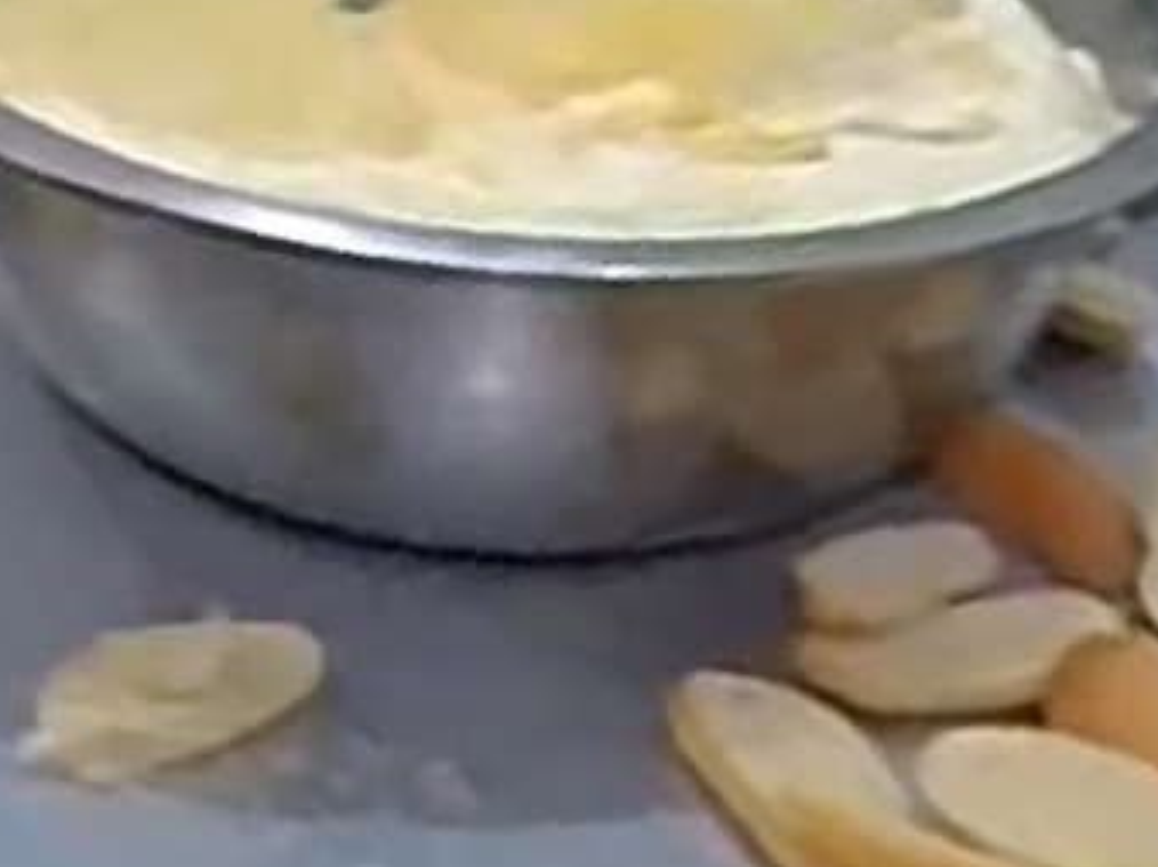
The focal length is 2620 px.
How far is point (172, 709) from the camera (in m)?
0.727
